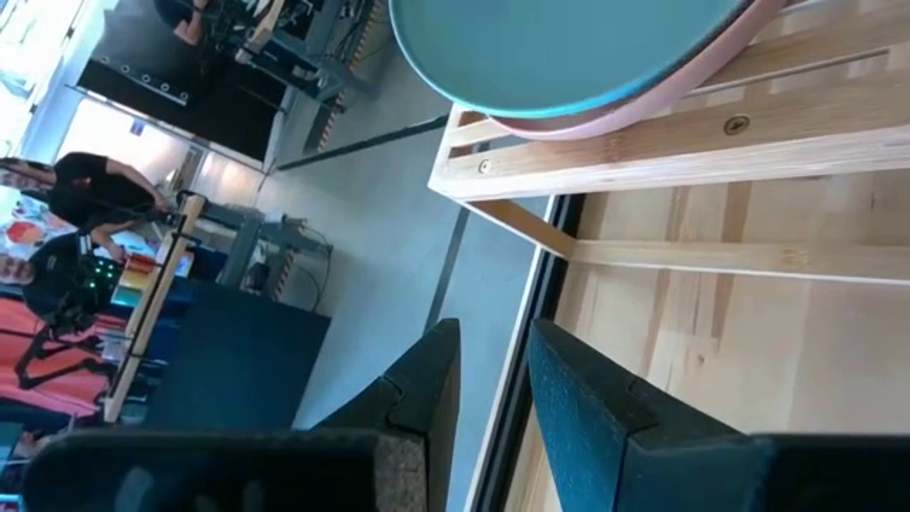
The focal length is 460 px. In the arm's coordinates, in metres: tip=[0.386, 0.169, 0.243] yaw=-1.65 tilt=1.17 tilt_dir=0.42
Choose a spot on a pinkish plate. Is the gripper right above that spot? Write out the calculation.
Pinkish plate: at (668, 87)
Going straight down, the gripper lands at: (823, 464)
Gap right in the image ≈ 0.039 m, after correcting for the viewing angle (in raw pixels, the point is left of the landing spot)
Gap up in the image ≈ 0.114 m
Image right, in the arm's axes = (cos(yaw), sin(yaw)) = (cos(-1.65), sin(-1.65)) = (-0.079, -0.997)
Image up, in the arm's axes = (-sin(yaw), cos(yaw)) = (0.997, -0.079)
Move = gap right · image right + gap up · image up = 0.039 · (-0.079, -0.997) + 0.114 · (0.997, -0.079) = (0.111, -0.048) m
Target = tip + move = (0.386, 0.169) + (0.111, -0.048) = (0.497, 0.121) m
Distance to move = √(0.111² + (-0.048)²) = 0.121 m
Lined up (within 0.02 m)? 0.121 ≥ 0.02, so no
